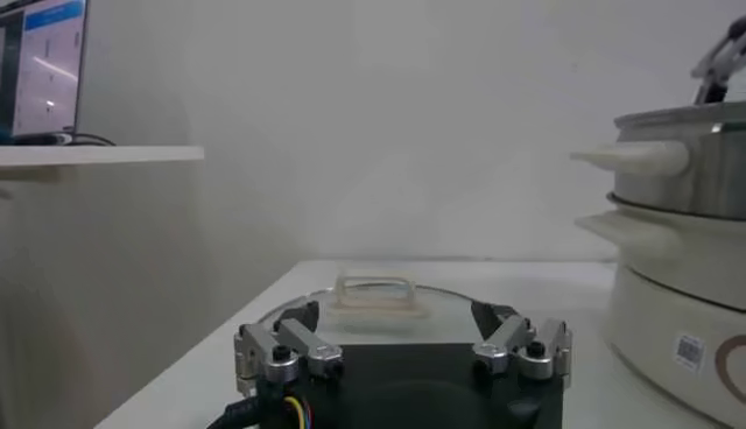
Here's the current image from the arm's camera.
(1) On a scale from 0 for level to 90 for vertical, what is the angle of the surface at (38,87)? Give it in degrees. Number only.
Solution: 72
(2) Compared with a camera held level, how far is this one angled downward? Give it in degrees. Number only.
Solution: 10
